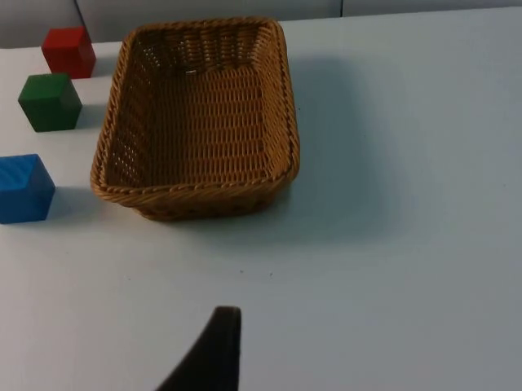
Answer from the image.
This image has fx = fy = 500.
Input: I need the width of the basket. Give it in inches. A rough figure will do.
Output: 8 in
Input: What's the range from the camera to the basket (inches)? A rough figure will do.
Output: 24 in
